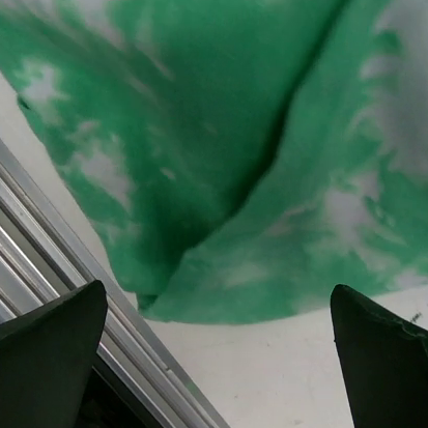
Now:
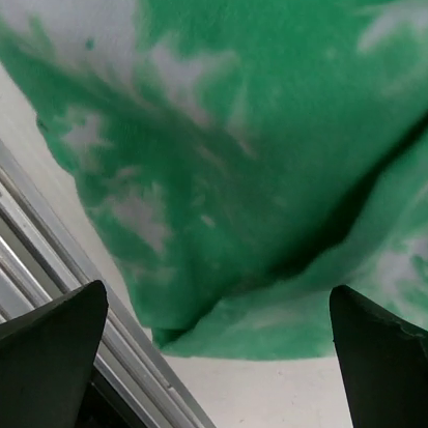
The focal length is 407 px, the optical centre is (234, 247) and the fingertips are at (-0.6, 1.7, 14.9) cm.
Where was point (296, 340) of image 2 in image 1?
[271, 298]
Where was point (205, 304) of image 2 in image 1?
[174, 259]
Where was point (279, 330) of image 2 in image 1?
[251, 288]
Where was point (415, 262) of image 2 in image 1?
[366, 204]
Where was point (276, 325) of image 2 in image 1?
[247, 283]
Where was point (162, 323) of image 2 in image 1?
[143, 289]
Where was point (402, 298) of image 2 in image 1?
[363, 245]
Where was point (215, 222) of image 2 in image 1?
[174, 174]
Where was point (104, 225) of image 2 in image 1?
[75, 183]
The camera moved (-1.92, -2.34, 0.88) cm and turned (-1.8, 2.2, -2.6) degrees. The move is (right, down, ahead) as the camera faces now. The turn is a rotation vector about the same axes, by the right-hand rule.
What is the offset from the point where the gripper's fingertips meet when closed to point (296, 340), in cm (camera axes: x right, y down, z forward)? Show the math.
In image 1: (271, 298)
Lens distortion: small
Without the rotation = (271, 298) rotated by (1.8, -2.2, 2.6) degrees = (253, 286)
Parallax in y = 286 - 340 = -54 px
Pixels from centre = 286 - 247 = 39 px
Depth = (focal length * move down - pixels from centre * move ahead) / parallax = (407 * (-2.34) - 39 * 0.88) / (-54) = (-952.38 - 34.32) / (-54) = -986.7 / (-54) = 18.3 cm
Right of the camera = (x - centre x) * depth / focal length = (296 - 234) * 18.3 / 407 = 2.8 cm
Down from the camera = (y - centre y) * depth / focal length = (340 - 247) * 18.3 / 407 = 4.2 cm
From the fingertips = (right, down, depth) - fingertips = (2.8, 4.2, 18.3) - (-0.6, 1.7, 14.9) = (3.4, 2.5, 3.4) cm
Between the fingers? no
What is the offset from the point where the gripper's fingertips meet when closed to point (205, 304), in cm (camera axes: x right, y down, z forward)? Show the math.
In image 1: (174, 259)
Lens distortion: small
Without the rotation = (174, 259) rotated by (1.8, -2.2, 2.6) degrees = (158, 243)
Parallax in y = 243 - 304 = -61 px
Pixels from centre = 243 - 247 = -4 px
Depth = (focal length * move down - pixels from centre * move ahead) / parallax = (407 * (-2.34) - (-4) * 0.88) / (-61) = (-952.38 - (-3.52)) / (-61) = -948.86 / (-61) = 15.6 cm
Right of the camera = (x - centre x) * depth / focal length = (205 - 234) * 15.6 / 407 = -1.1 cm
Down from the camera = (y - centre y) * depth / focal length = (304 - 247) * 15.6 / 407 = 2.2 cm
From the fingertips = (right, down, depth) - fingertips = (-1.1, 2.2, 15.6) - (-0.6, 1.7, 14.9) = (-0.5, 0.5, 0.7) cm
Between the fingers? yes
